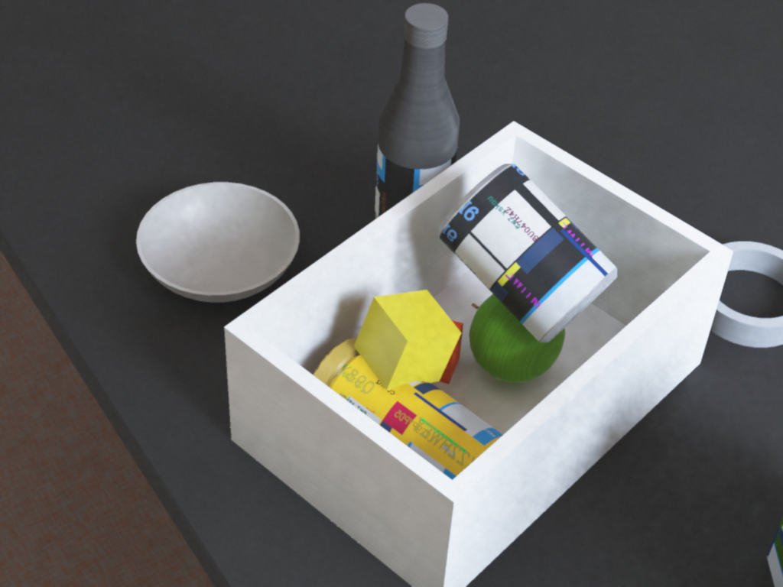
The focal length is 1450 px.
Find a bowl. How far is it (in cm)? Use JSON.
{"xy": [218, 241], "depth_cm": 117.2}
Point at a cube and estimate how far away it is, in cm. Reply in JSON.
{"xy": [407, 338], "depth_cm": 95.9}
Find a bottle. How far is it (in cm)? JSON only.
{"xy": [417, 112], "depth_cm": 104.7}
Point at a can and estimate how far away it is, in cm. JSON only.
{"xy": [526, 251], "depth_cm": 97.6}
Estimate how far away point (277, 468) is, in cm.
101.0
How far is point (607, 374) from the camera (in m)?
0.954
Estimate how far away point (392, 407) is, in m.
0.979
